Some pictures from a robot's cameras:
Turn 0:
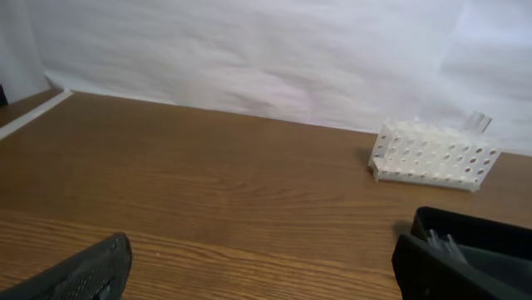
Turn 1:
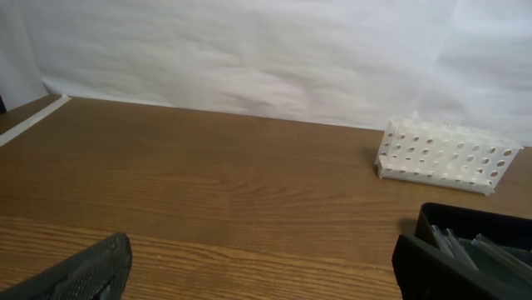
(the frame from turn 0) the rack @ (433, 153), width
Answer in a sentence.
My estimate is 9.7 cm.
